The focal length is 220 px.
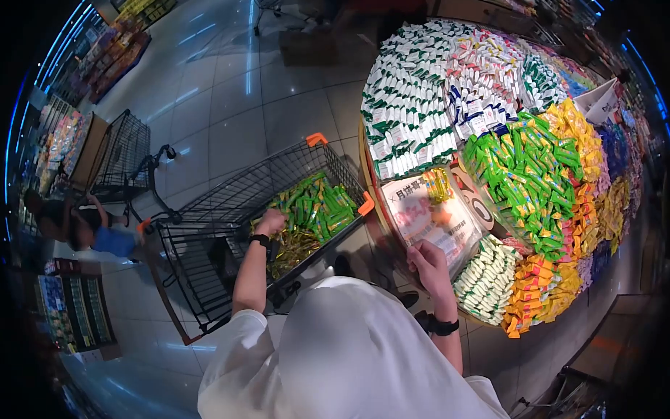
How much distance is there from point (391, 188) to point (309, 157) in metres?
0.408

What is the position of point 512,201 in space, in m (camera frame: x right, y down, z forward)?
(0.529, -0.024, 0.508)

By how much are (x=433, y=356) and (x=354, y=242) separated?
4.089 feet

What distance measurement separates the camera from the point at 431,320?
414 millimetres

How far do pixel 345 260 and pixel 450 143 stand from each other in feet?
3.404

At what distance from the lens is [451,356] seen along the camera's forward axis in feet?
1.214

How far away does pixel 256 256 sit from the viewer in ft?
1.738

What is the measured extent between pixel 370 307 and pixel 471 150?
54.3 centimetres

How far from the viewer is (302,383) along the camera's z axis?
0.200 meters

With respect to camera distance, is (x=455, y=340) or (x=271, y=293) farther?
(x=271, y=293)

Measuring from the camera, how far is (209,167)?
1.634 m

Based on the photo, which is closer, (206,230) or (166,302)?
(166,302)

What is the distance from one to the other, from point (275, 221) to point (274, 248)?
0.278ft

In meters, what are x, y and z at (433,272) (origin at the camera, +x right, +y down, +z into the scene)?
(0.198, 0.127, 0.407)

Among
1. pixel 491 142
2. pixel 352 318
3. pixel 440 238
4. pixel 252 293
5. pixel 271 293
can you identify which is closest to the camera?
pixel 352 318

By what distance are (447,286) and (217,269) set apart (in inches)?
33.31

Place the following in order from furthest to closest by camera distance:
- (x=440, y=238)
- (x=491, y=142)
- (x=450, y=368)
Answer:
(x=440, y=238)
(x=491, y=142)
(x=450, y=368)

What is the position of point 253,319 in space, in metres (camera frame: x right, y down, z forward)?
(-0.144, 0.192, 0.336)

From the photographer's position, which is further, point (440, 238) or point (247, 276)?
point (440, 238)

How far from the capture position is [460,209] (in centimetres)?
74.7

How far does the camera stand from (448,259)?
0.720 metres

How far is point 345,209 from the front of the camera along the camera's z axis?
1.049m

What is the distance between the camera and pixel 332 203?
3.480 ft
